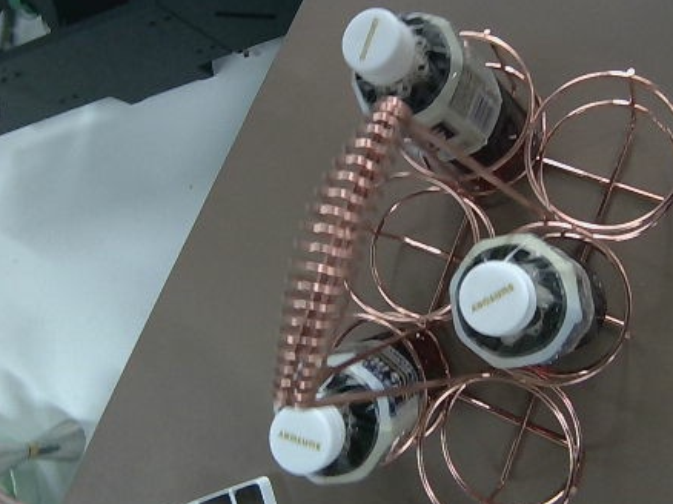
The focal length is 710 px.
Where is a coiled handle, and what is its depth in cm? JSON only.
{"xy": [335, 258], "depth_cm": 33.8}
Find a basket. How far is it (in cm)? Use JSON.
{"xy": [606, 189], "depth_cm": 49.7}
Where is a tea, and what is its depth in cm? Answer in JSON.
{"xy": [515, 300], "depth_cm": 30.2}
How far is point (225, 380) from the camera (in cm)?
56.5
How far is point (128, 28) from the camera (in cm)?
61.0
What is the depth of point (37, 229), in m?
0.754
